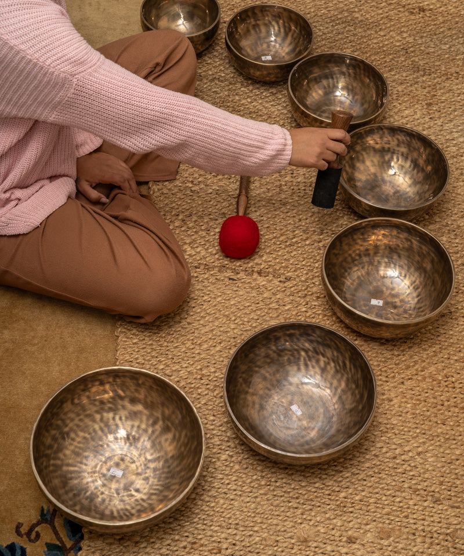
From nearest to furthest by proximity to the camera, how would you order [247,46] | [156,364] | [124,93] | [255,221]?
[124,93] → [156,364] → [255,221] → [247,46]

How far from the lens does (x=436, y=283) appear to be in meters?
1.31

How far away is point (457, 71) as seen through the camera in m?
1.81

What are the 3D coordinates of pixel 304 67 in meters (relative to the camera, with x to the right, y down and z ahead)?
(0.20, -0.60, 1.74)

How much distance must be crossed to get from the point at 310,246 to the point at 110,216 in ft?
1.52

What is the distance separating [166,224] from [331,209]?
0.42m

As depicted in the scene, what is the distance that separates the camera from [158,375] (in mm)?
1123

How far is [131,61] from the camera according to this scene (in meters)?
1.54

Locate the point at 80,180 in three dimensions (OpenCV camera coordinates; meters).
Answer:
(-0.34, -0.22, 1.38)

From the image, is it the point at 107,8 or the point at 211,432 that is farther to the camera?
the point at 107,8

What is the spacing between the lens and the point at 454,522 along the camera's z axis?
3.49ft

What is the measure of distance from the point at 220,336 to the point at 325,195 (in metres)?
0.38

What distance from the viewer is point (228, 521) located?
106 cm

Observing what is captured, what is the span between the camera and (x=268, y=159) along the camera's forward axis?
122 cm

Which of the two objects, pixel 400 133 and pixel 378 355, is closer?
pixel 378 355

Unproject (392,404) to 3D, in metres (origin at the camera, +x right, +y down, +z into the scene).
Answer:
(0.31, 0.25, 1.20)

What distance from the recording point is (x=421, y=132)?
5.27 ft

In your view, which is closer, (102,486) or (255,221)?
(102,486)

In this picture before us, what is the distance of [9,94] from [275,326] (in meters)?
0.64

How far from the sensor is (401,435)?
1156mm

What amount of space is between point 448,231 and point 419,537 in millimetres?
715

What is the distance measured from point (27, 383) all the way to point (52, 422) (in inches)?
6.1

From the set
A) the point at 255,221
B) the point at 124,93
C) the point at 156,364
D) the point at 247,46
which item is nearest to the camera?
the point at 124,93
